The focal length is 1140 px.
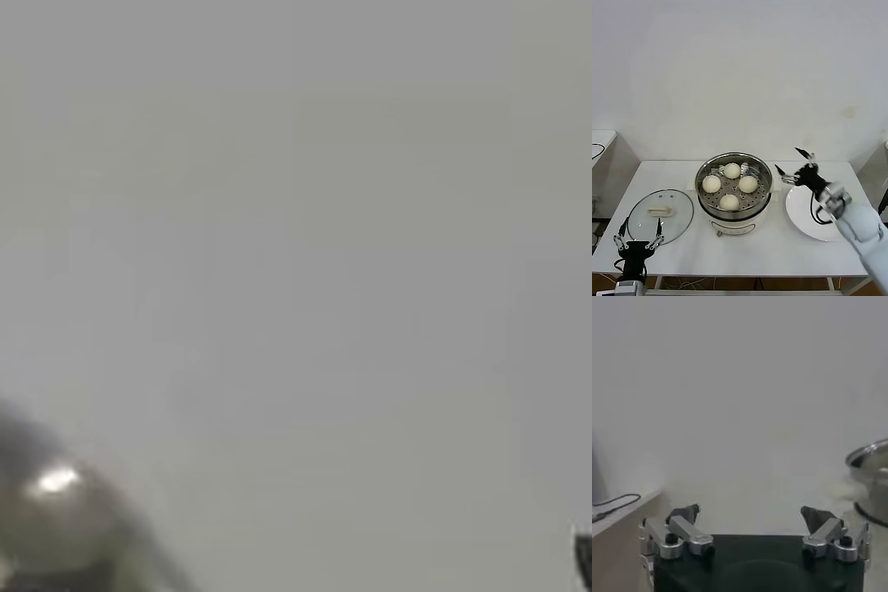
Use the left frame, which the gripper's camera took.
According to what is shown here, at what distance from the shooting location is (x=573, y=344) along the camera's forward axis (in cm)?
54.4

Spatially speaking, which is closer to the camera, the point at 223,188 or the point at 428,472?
the point at 428,472

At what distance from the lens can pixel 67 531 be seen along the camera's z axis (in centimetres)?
42.6

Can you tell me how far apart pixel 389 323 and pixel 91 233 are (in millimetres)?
225

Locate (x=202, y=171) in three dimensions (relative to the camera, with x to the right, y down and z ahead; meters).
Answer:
(-0.056, -0.074, 0.683)

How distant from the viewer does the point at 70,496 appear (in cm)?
43.2

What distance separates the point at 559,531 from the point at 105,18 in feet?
1.420

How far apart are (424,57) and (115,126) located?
21.7 cm

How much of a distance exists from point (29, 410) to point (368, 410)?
252 mm

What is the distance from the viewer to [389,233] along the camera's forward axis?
23.88 inches

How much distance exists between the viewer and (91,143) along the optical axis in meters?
0.735

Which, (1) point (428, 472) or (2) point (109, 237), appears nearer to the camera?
(1) point (428, 472)

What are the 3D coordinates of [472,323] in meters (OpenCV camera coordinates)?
(0.089, 0.014, 0.575)

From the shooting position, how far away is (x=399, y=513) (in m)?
0.585

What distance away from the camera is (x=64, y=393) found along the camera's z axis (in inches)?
28.51

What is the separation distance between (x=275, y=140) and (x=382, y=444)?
0.186 metres

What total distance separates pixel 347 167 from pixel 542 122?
0.367 feet

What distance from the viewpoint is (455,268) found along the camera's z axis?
583 mm

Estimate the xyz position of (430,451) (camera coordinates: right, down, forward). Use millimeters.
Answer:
(69, 79, 579)

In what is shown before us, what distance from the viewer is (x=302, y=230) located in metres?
0.638
